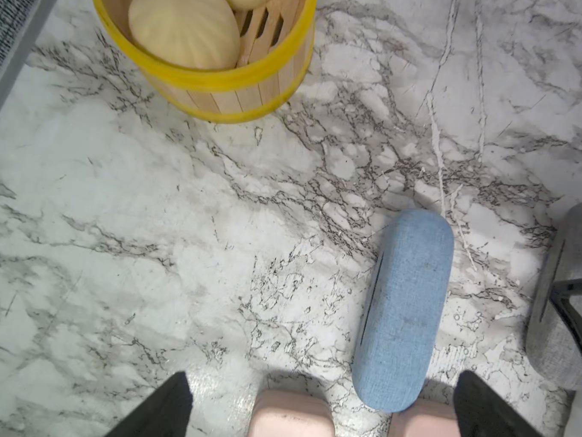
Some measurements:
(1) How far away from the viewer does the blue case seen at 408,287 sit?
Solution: 22.6 centimetres
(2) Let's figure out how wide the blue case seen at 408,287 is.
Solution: 5.9 centimetres
